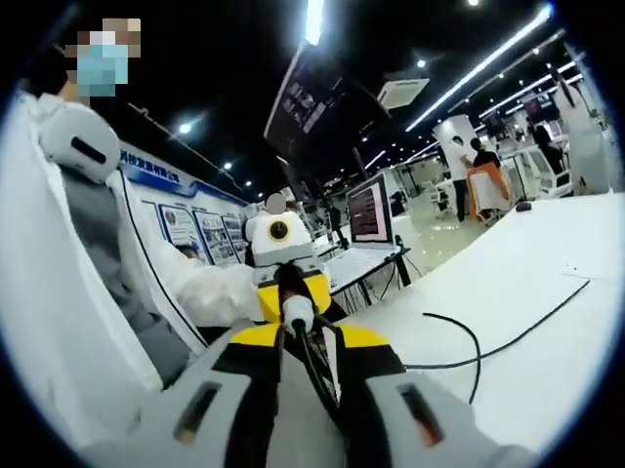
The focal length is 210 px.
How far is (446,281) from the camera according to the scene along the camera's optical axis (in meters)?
0.527

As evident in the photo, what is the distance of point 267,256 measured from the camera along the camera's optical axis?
260 millimetres

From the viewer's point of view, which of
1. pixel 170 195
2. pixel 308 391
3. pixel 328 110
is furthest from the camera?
pixel 170 195

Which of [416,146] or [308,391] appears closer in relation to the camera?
[308,391]

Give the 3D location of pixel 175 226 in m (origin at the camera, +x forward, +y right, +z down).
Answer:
(2.009, -1.585, -0.105)

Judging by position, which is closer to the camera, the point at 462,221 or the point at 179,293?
the point at 179,293

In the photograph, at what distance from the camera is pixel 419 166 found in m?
5.049

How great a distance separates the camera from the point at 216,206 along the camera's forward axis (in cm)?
346.5

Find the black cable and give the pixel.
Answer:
[312,371]

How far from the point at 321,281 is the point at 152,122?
2.770m

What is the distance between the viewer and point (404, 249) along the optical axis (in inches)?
24.09

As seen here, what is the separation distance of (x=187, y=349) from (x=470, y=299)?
596 millimetres

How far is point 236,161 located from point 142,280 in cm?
405.1

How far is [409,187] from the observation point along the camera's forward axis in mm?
5305

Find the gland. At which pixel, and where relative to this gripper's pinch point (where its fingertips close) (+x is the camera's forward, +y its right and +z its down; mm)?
(296, 313), offset (7, -15, -9)

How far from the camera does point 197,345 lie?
260 millimetres

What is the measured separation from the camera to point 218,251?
287.4cm

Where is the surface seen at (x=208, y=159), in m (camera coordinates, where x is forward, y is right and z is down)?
(3.133, -1.830, -1.350)

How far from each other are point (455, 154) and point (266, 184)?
437.0 centimetres
